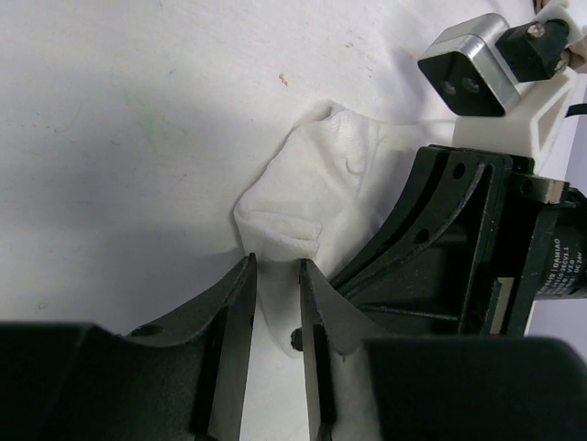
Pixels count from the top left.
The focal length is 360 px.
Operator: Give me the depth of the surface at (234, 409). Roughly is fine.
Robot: About 10 cm.
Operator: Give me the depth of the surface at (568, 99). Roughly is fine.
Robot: About 15 cm.
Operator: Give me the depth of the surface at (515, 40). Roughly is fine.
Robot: About 15 cm.
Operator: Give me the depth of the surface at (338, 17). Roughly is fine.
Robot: About 17 cm.
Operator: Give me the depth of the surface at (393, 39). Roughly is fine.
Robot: About 20 cm.
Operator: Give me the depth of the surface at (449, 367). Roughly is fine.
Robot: About 3 cm.
